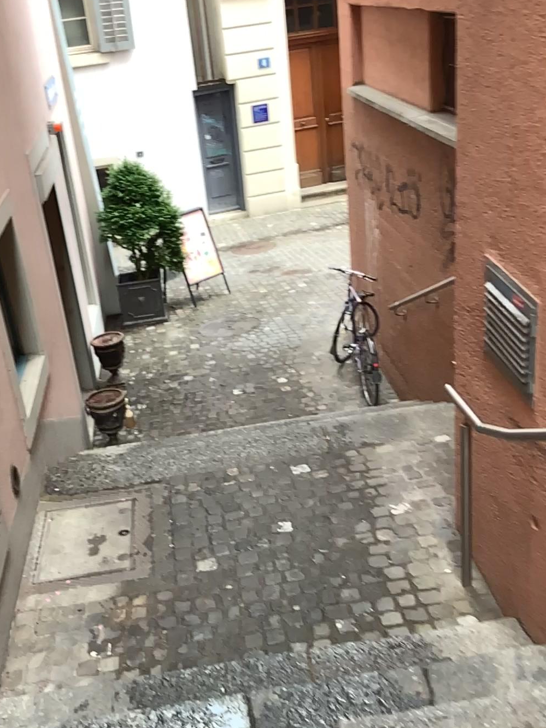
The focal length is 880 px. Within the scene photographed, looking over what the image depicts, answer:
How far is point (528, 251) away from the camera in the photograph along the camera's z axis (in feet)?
9.24

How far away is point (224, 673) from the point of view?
321 centimetres

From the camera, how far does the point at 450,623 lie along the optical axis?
343cm

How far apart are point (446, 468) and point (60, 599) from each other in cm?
209

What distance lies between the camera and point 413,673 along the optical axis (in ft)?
9.59

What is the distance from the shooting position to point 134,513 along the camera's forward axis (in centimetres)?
473

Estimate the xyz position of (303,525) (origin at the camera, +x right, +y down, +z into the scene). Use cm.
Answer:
(15, 82, 443)

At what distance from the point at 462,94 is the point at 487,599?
2000mm

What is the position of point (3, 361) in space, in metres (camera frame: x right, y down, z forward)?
(-1.44, -0.01, 4.62)

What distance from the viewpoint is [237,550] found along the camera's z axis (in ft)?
14.0

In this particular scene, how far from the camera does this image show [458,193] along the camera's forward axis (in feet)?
11.4

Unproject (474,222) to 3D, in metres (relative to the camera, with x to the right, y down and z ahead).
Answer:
(0.74, -0.52, 3.27)

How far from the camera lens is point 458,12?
327 cm

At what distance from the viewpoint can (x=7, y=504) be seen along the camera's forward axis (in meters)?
4.29

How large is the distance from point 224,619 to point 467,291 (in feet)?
5.53
